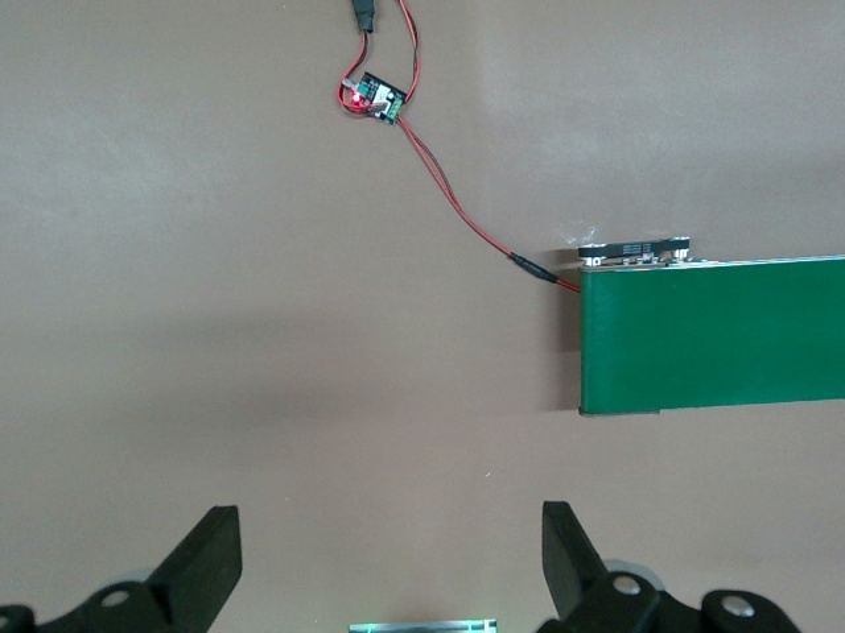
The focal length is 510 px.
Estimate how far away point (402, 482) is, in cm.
62.8
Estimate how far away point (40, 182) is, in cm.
55.6
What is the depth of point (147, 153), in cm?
54.9
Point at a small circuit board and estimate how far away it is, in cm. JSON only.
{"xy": [383, 99], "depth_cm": 52.7}
